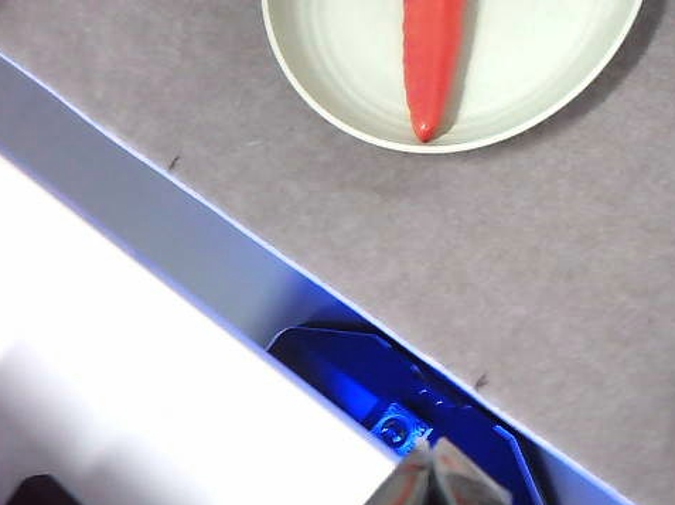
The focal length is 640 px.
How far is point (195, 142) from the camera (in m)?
0.371
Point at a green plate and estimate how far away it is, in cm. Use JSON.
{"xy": [534, 71], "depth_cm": 33.1}
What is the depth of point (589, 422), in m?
0.315
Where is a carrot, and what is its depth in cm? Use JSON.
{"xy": [432, 64], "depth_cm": 32.8}
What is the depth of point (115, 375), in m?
0.368
